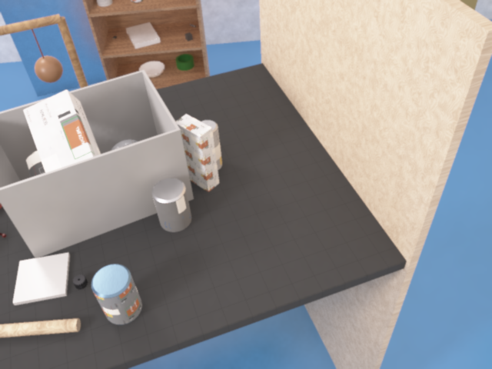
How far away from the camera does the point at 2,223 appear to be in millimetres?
1163

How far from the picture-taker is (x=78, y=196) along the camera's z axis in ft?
3.356

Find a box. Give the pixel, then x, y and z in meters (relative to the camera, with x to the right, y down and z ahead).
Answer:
(61, 131), at (-0.392, -0.112, 1.029)

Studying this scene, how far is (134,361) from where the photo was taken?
0.919 metres

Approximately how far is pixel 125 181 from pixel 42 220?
18.8 cm

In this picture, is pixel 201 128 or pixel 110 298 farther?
pixel 201 128

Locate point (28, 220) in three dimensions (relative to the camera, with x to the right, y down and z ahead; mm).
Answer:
(-452, 74, 1006)

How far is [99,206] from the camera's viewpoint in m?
1.068

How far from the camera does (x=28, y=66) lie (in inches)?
115.22

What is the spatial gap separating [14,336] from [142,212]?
1.197 ft

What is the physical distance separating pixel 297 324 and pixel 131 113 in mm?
1110

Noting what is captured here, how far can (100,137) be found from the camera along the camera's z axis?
1.259m

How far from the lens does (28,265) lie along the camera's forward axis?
1.062 meters

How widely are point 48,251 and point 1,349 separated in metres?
0.226

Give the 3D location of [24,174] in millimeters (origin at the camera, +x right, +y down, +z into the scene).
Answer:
(-562, -24, 1231)

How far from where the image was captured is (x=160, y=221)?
1.107 meters

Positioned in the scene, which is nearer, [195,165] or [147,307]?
[147,307]

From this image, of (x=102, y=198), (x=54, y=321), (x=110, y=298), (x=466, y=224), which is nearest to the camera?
(x=110, y=298)

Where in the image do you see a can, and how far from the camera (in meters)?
[117, 294], 0.888 meters
